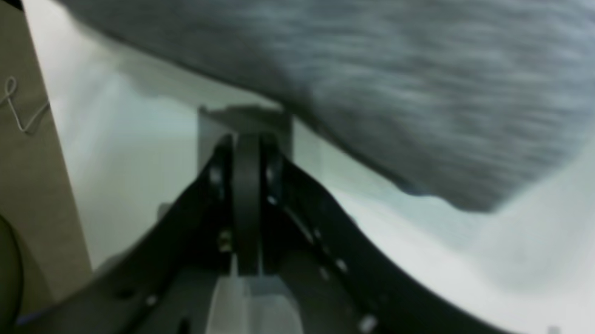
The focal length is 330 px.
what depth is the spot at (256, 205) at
Estimated at 85 mm.
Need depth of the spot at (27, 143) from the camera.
Approximately 1047 mm.
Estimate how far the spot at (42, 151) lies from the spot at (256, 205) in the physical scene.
~1257 mm
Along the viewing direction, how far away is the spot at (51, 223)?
Around 1035 mm.
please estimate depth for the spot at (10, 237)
The spot at (10, 237) sits about 1069 mm away.
